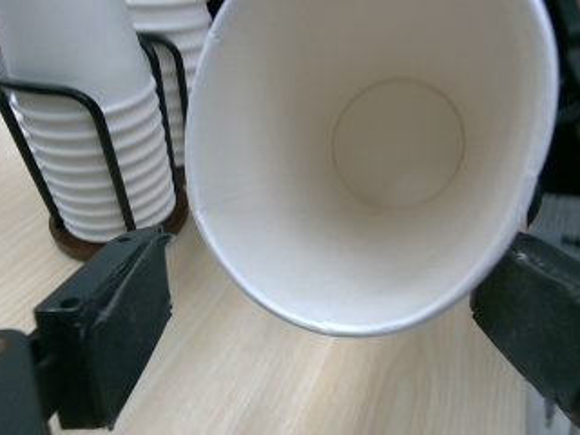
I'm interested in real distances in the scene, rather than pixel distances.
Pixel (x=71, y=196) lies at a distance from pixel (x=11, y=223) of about 9.3 centimeters.
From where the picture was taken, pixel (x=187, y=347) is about 23.1 centimeters away.
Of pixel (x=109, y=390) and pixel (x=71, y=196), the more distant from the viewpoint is pixel (x=71, y=196).
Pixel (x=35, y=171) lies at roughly 25.1 centimeters from the camera.
